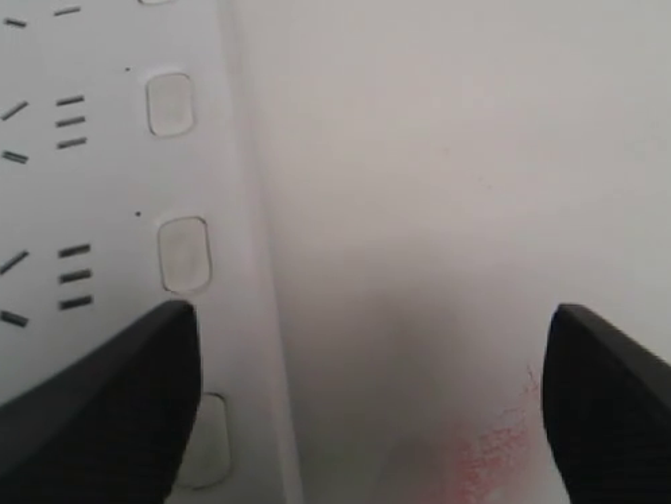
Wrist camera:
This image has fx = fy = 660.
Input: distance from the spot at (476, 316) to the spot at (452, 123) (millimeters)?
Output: about 58 mm
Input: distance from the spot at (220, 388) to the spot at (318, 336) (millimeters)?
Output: about 38 mm
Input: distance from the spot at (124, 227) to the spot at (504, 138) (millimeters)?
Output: about 109 mm
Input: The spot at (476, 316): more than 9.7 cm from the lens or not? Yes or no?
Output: yes
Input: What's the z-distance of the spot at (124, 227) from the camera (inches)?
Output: about 6.4 in
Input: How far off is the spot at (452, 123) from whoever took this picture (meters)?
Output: about 0.196 m
